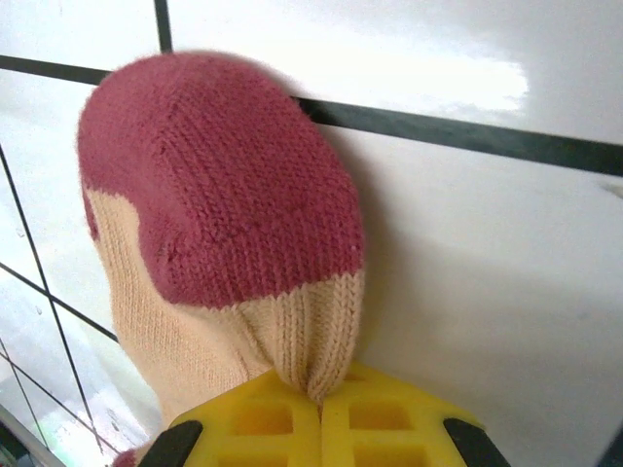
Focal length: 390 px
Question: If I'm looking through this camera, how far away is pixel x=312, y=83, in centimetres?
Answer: Approximately 6.6 centimetres.

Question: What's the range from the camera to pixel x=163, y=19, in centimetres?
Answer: Approximately 7.8 centimetres.

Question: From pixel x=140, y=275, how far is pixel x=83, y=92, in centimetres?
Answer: Approximately 5.2 centimetres.

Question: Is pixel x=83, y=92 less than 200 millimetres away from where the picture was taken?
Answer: Yes.

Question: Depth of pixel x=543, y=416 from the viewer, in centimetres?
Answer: Approximately 6.7 centimetres.

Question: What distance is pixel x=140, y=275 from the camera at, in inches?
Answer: Approximately 4.2 inches.

